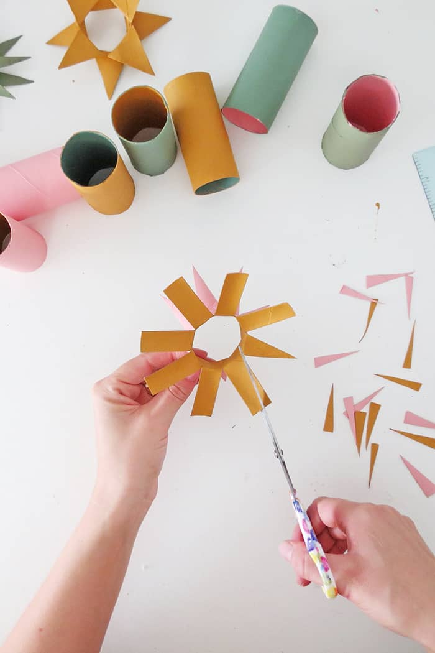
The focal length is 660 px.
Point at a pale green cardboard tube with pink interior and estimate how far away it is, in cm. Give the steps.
Pixel: (270, 69)
Edge pixels: (242, 127), (300, 11)
Size in pixels = sqrt((300 - 242)^2 + (127 - 11)^2) = 130 px
Physical size ≈ 9.5 cm
Depth = focal length * physical size / size in pixels = 660 * 9.5 / 130 = 48.2 cm
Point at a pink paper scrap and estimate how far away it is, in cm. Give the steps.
Pixel: (350, 415)
Edge pixels: (347, 397), (355, 441)
Size in pixels = sqrt((355 - 347)^2 + (441 - 397)^2) = 45 px
Physical size ≈ 3.3 cm
Depth = focal length * physical size / size in pixels = 660 * 3.3 / 45 = 48.4 cm
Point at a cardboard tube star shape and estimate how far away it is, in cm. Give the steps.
Pixel: (214, 366)
Edge pixels: (148, 389), (287, 303)
Size in pixels = sqrt((287 - 148)^2 + (389 - 303)^2) = 163 px
Physical size ≈ 10.4 cm
Depth = focal length * physical size / size in pixels = 660 * 10.4 / 163 = 42.1 cm
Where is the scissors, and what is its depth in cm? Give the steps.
Pixel: (297, 506)
Edge pixels: (238, 347), (332, 598)
Size in pixels = sqrt((332 - 238)^2 + (598 - 347)^2) = 268 px
Physical size ≈ 15.5 cm
Depth = focal length * physical size / size in pixels = 660 * 15.5 / 268 = 38.2 cm
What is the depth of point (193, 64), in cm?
51.4
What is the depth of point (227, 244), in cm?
49.6
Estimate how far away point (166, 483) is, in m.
0.472
